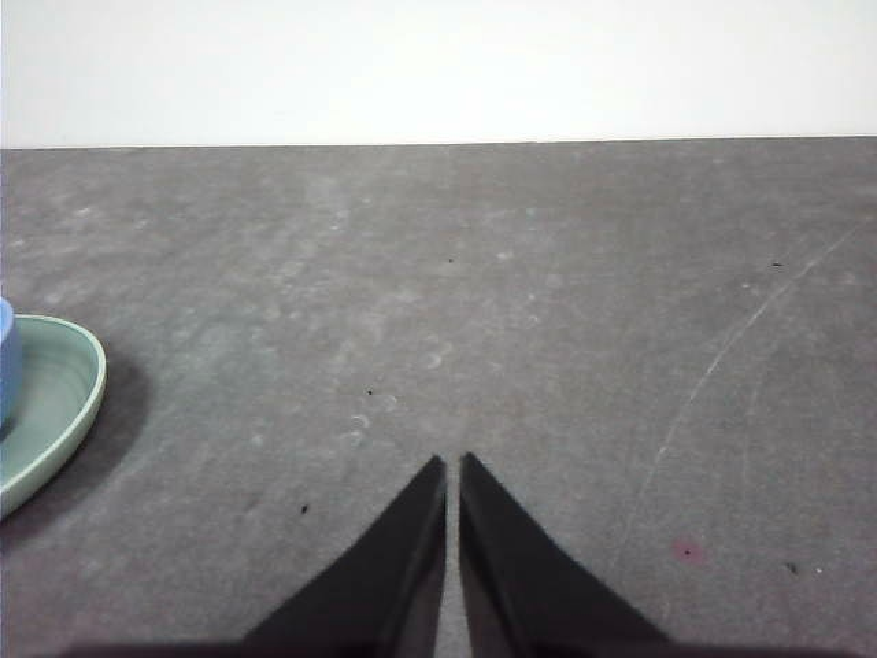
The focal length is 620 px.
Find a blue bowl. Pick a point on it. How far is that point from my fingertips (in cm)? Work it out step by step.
Where the fingertips would meet: at (454, 475), depth ≈ 12.3 cm
Blue bowl: at (10, 350), depth ≈ 30.3 cm
Forward = object depth − fingertip depth = 30.3 − 12.3 = 18.0 cm
Right of the fingertips ≈ -21.6 cm
Down from the fingertips ≈ -1.8 cm
Distance = √(forward² + right² + down²) = √(18.0² + (-21.6)² + (-1.8)²) = 28.2 cm
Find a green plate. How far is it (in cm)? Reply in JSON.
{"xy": [50, 418], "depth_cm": 32.8}
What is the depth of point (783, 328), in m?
0.37
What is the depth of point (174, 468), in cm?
29.7
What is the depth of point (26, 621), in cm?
23.2
